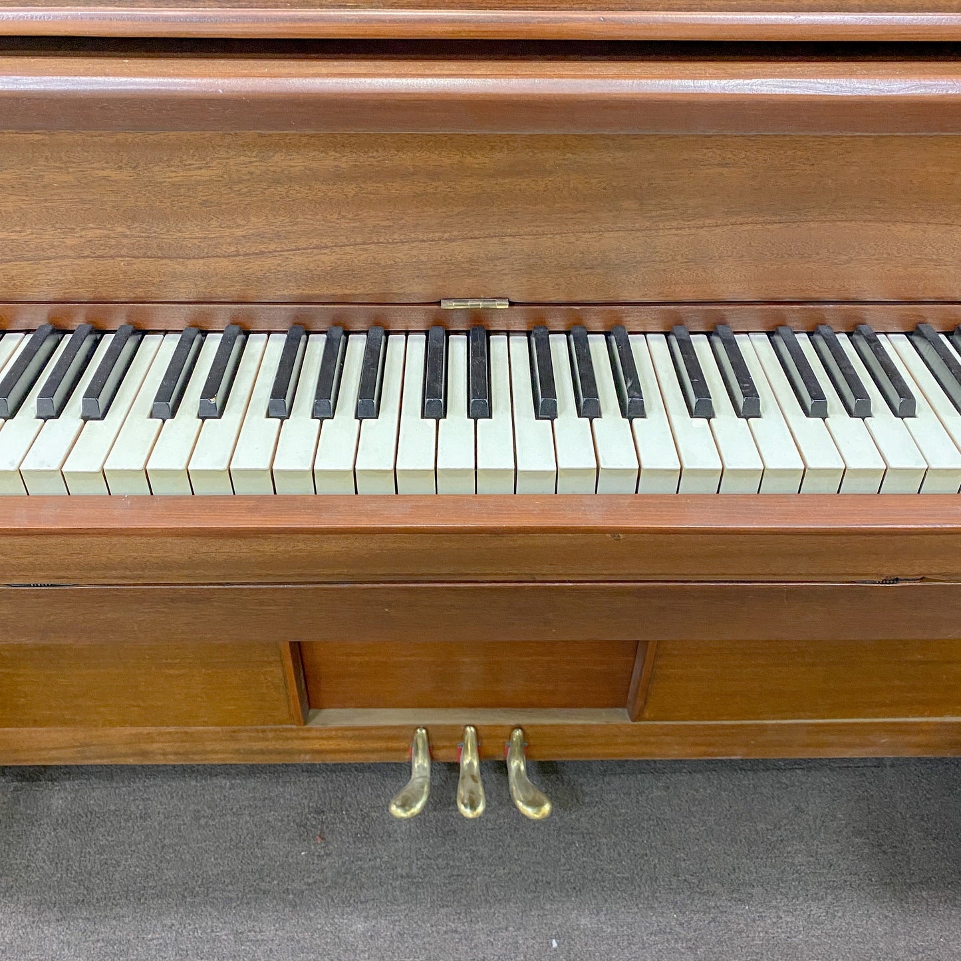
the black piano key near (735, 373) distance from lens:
31 in.
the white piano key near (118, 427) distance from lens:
30 in.
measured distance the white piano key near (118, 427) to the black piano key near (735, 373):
15 in.
